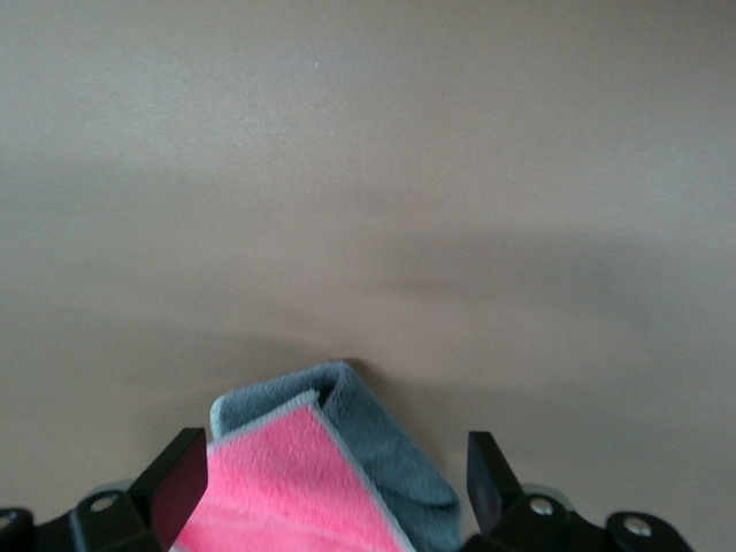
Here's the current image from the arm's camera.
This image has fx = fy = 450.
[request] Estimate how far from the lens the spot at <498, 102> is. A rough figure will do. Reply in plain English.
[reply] Estimated at 20 cm.
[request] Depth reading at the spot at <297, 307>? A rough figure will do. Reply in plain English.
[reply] Somewhere near 22 cm.
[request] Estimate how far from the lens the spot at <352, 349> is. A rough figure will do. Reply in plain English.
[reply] Around 23 cm.
